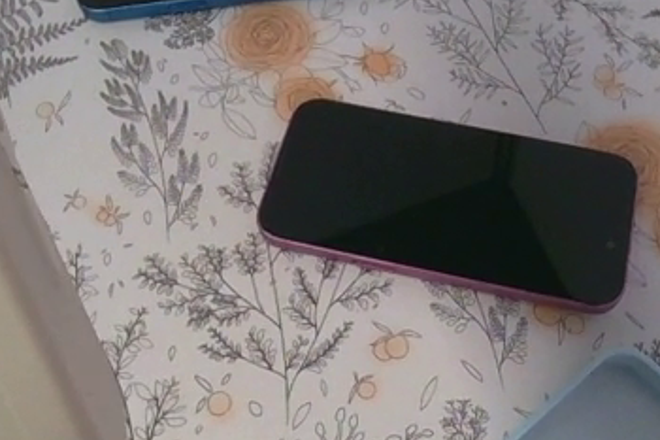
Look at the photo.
**Question:** Relative to the magenta-edged phone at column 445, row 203, is steering to the left a move away from or toward it?
**Answer:** Away from.

**Question:** With the least rotation, the arm should get the magenta-edged phone off the edge of the image. Should the camera yaw right or left?
**Answer:** Left.

